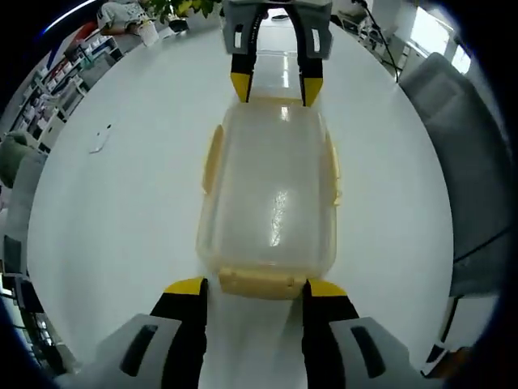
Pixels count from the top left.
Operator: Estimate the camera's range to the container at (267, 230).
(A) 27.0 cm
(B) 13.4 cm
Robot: B
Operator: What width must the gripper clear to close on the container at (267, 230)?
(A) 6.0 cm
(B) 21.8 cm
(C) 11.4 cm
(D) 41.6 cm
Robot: C
